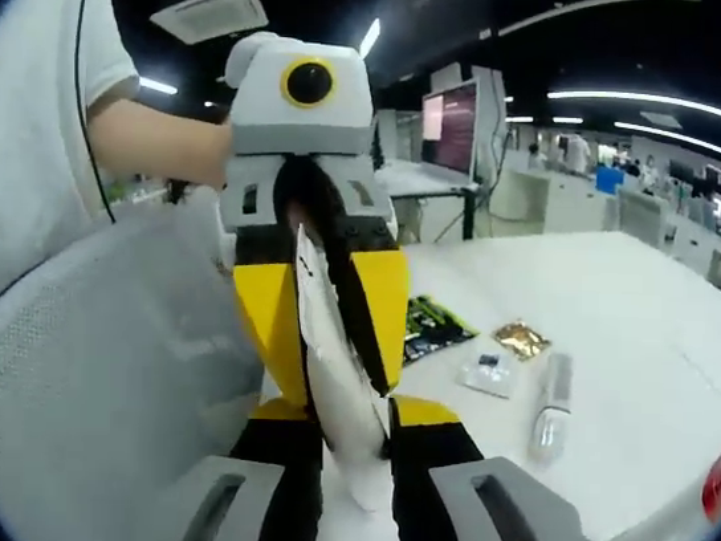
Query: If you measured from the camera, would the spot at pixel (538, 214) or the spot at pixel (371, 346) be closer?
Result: The spot at pixel (371, 346)
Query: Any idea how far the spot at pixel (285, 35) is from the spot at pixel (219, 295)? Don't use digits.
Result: Three hundred sixty-three centimetres
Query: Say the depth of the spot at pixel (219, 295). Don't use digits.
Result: Twenty-nine centimetres
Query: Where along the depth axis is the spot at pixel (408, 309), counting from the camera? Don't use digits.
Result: Thirty-nine centimetres
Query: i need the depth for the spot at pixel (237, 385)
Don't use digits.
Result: Twenty-five centimetres
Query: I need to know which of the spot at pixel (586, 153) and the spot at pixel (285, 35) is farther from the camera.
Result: The spot at pixel (586, 153)
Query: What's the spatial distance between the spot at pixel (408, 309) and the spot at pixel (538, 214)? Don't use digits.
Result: Three hundred thirty-four centimetres
